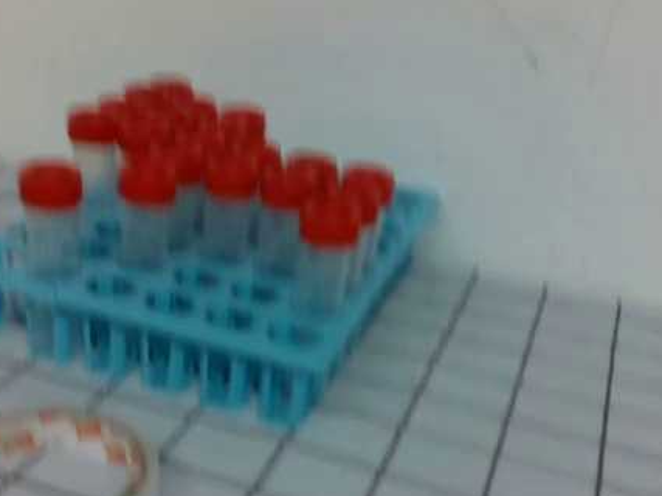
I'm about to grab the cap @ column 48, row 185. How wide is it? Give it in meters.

0.026 m

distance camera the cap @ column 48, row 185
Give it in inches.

16.1 in

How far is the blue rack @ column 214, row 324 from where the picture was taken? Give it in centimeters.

42.5 cm

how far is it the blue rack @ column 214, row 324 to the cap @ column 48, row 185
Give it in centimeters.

9.5 cm

